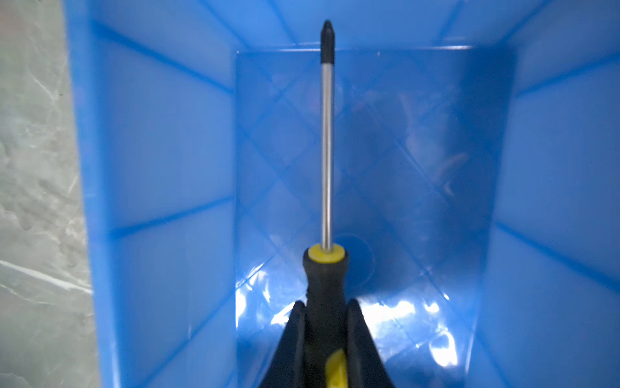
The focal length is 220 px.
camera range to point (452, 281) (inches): 3.8
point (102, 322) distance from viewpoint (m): 0.060
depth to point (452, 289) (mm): 98
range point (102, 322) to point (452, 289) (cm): 12.6
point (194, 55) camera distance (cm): 7.8
